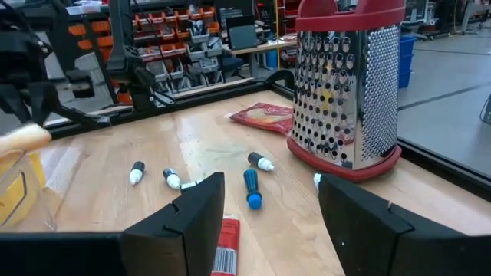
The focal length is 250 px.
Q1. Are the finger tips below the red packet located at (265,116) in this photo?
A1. Yes.

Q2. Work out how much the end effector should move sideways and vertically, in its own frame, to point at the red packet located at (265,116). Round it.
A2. Right by 3 centimeters, then down by 9 centimeters.

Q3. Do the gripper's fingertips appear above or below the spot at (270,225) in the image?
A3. Above.

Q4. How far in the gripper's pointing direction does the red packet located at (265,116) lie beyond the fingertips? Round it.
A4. ~43 centimeters.

